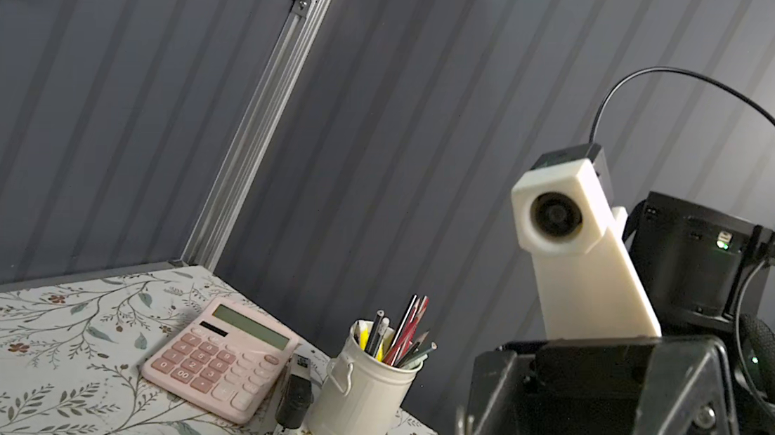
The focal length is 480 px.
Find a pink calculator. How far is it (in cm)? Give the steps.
Position in the image: (223, 360)
Edges: (183, 330), (269, 389)
Size in pixels = sqrt((269 - 183)^2 + (389 - 330)^2) = 104 px
Physical size: about 11.9 cm
Distance = focal length * physical size / size in pixels = 480 * 11.9 / 104 = 54.9 cm
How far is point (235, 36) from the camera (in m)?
0.66
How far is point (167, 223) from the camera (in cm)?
71.3
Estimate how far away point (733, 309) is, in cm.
25.1
